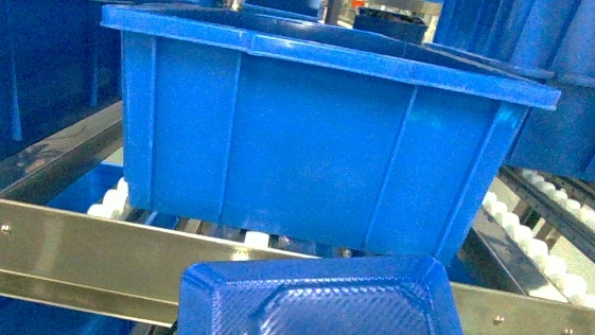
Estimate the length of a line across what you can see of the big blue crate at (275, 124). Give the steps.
Physical size ≈ 30.7 cm
Endpoints: (125, 97), (498, 166)
Apparent size = √((498 - 125)² + (166 - 97)²) = 379 px
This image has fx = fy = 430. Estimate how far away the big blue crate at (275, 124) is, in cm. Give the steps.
Distance = focal length × physical size / apparent size = 430 × 30.7 / 379 = 34.8 cm
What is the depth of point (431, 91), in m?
0.32
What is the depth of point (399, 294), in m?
0.07
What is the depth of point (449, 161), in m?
0.35
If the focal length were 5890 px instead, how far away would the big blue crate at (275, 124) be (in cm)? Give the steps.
Distance = focal length × physical size / apparent size = 5890 × 30.7 / 379 = 477.1 cm
